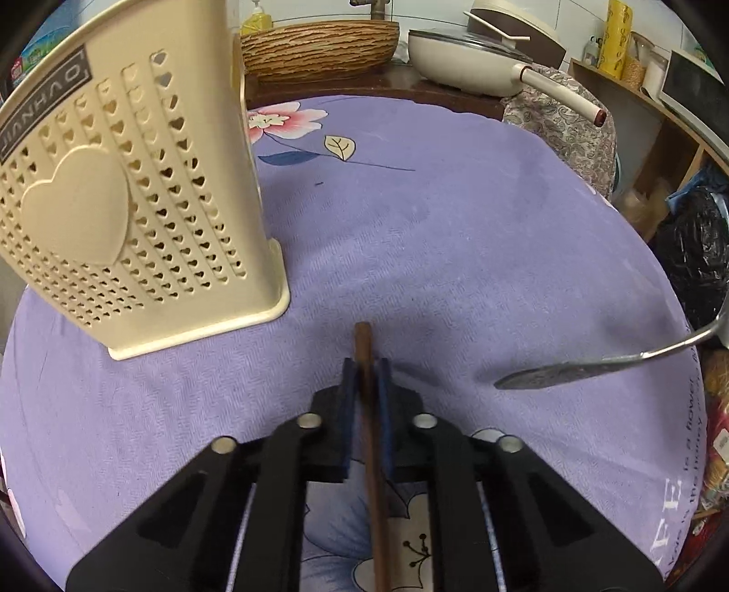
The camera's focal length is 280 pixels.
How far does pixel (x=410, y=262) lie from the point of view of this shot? I'd estimate 0.17 m.
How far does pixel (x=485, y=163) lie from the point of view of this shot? I'd estimate 0.23 m.
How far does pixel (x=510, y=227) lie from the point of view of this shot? I'd estimate 0.18 m.
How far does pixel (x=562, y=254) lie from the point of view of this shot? I'd estimate 0.17 m.
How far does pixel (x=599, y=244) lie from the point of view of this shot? I'd estimate 0.17 m.
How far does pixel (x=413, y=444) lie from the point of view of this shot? I'd estimate 0.07 m.
